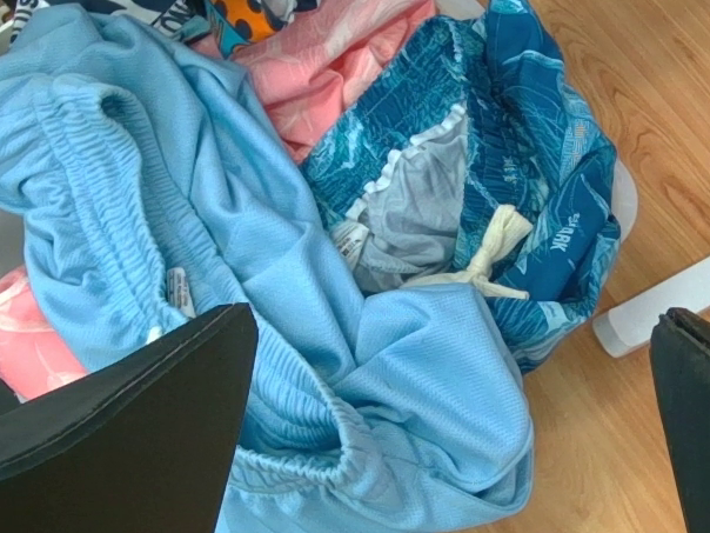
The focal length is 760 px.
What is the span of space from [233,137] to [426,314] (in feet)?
0.605

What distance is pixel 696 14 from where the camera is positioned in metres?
0.568

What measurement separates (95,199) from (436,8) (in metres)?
0.241

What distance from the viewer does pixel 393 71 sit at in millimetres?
464

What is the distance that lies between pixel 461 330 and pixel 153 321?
15.8cm

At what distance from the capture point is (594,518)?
1.550ft

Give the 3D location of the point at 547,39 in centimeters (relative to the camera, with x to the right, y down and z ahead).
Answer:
(11.2, -13.2, 42.4)

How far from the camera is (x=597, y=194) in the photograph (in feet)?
1.328

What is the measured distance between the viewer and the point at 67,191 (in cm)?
43.4

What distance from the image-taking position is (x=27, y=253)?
0.437 m

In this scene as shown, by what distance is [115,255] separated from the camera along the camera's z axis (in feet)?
1.386

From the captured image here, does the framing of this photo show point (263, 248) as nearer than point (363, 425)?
No

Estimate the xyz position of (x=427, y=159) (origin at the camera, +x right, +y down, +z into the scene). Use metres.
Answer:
(0.044, -0.064, 0.449)

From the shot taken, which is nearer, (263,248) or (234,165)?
(263,248)

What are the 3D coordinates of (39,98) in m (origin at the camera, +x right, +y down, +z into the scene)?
(-0.168, -0.091, 0.428)

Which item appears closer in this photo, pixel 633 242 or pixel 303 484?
pixel 303 484

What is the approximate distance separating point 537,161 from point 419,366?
154mm

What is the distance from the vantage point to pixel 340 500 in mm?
347

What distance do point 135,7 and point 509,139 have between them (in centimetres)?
27.6

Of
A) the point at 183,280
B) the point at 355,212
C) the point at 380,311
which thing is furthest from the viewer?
the point at 355,212

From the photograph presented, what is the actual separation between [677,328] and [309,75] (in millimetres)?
374

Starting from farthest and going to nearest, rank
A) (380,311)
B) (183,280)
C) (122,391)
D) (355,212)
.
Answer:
1. (355,212)
2. (183,280)
3. (380,311)
4. (122,391)

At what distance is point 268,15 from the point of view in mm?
432
